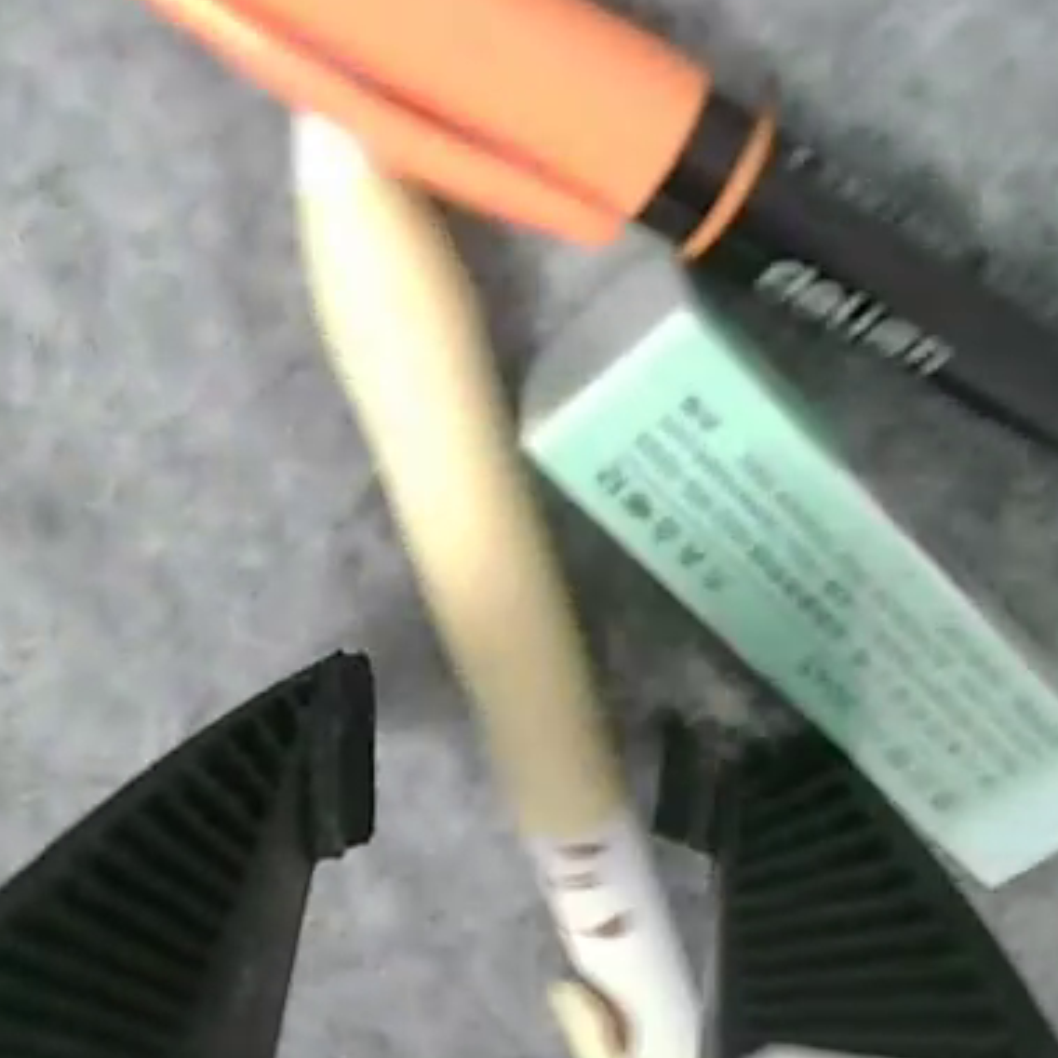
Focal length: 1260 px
### On screen, relative to the orange-capped pen near x=420, y=32, is the mint eraser up or down?
A. up
B. down
B

### Taking the cream pen near x=450, y=492 as the fixed target, in which direction, right or left, must the mint eraser travel within the frame?
A. right
B. left
B

### Is the mint eraser less broad than 0.04 m?
A. No
B. Yes
B

### To reach the cream pen near x=450, y=492, which vertical direction in the picture must the orange-capped pen near x=420, y=32 travel?
A. up
B. down
B

### Toward which side of the frame must the orange-capped pen near x=420, y=32 be moved to get to the mint eraser? Pick left or right.
A. right
B. left
A

